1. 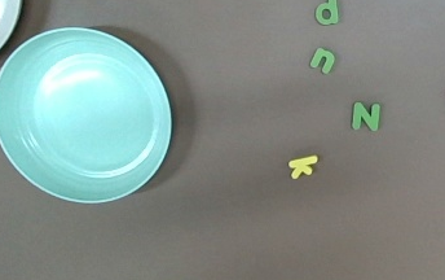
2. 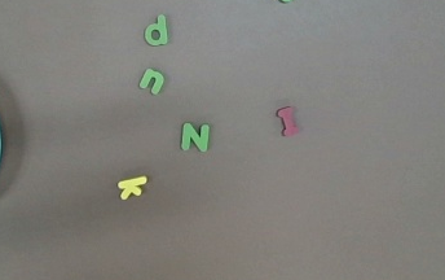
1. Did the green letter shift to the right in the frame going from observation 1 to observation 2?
no
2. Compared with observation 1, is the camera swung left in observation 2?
no
